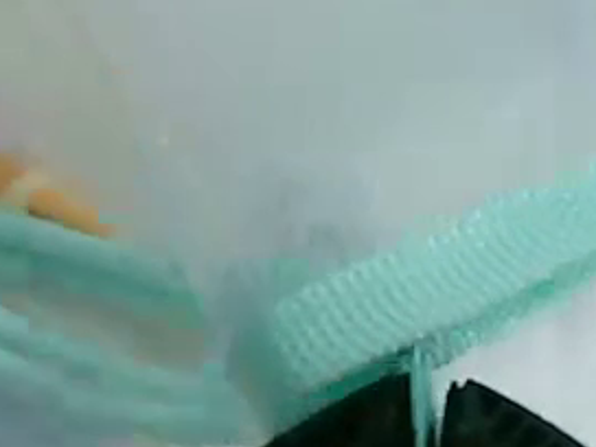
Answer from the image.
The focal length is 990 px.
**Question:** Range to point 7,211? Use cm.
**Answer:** 18.2

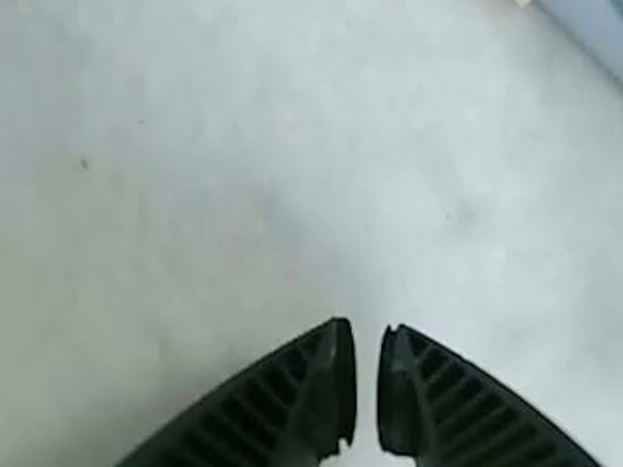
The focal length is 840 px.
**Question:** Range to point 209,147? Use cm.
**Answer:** 14.6

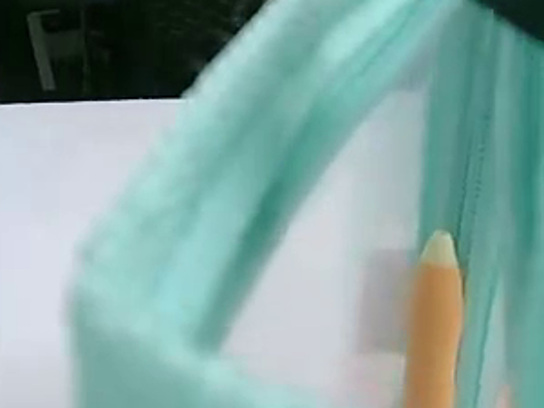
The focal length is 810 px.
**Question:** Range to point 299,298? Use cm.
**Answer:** 35.5

